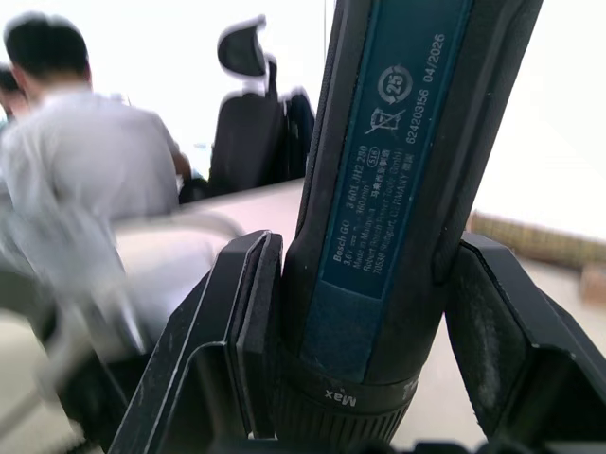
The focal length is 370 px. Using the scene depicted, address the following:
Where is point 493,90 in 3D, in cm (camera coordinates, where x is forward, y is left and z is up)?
(6.2, -3.3, 2.3)

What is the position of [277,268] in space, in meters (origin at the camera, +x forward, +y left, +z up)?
(0.082, 0.005, -0.010)

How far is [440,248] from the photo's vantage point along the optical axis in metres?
0.072

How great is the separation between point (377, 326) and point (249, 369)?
29 millimetres

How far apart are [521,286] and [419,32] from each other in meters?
0.048

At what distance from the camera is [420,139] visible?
6.4 cm

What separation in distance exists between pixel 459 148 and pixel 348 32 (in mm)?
28

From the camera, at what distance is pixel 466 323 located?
0.075m

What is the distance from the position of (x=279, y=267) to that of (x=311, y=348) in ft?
0.065

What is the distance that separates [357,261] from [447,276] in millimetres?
20

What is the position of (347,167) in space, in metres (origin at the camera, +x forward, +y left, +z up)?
(0.069, -0.008, 0.011)

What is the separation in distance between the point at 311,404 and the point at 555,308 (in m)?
0.057

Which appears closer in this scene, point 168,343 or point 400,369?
point 168,343

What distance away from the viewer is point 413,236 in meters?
0.070

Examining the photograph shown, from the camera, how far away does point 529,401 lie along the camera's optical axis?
0.199 ft

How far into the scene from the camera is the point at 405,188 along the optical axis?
0.067 metres

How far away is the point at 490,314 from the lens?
0.066 meters

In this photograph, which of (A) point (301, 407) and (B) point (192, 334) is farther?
(A) point (301, 407)

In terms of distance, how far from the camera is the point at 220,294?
66 mm

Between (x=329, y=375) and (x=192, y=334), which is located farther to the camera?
(x=329, y=375)

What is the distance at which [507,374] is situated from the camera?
6.1cm
